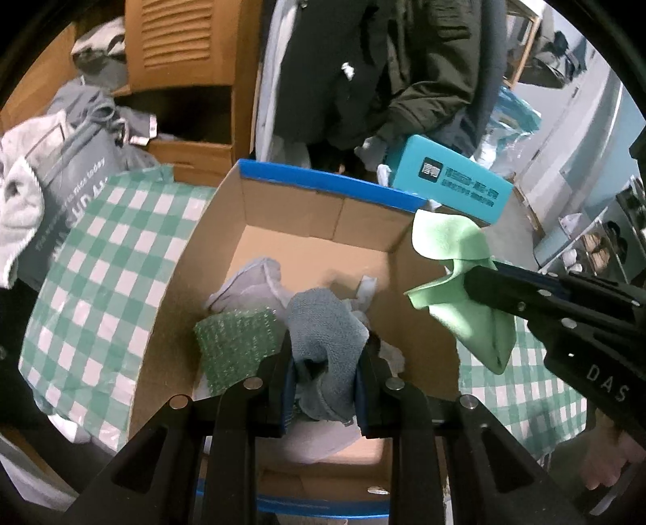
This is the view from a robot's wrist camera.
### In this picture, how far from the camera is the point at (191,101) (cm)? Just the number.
65.9

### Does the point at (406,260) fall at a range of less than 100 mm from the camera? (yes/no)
No.

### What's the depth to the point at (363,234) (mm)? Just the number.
316

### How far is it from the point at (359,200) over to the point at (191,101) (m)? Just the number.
0.852

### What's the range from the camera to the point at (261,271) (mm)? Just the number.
231

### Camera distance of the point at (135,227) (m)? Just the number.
0.301

